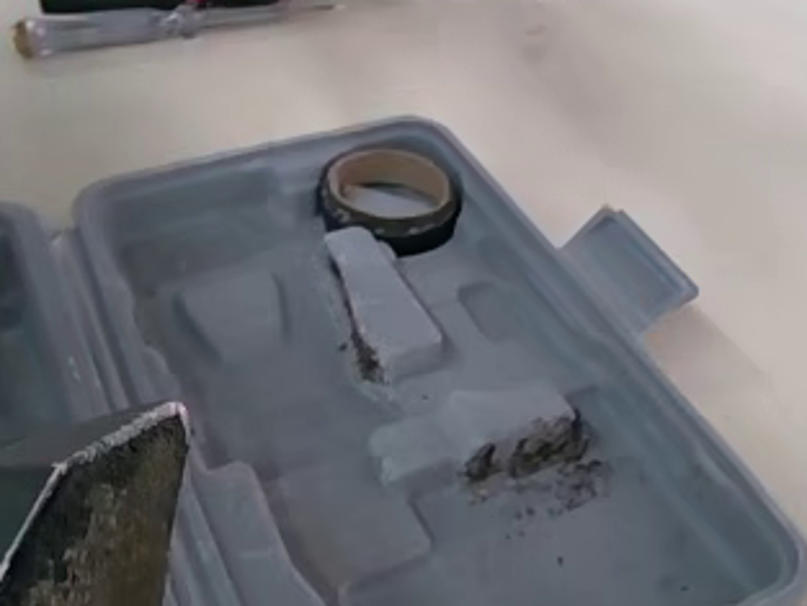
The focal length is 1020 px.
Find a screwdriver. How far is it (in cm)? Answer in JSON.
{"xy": [39, 37], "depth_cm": 38.7}
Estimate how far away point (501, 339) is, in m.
0.275
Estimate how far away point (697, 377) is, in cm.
28.5
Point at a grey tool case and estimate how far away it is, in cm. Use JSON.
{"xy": [465, 529], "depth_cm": 23.1}
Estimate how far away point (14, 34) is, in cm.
40.5
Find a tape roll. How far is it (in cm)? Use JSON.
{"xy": [367, 168], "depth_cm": 31.1}
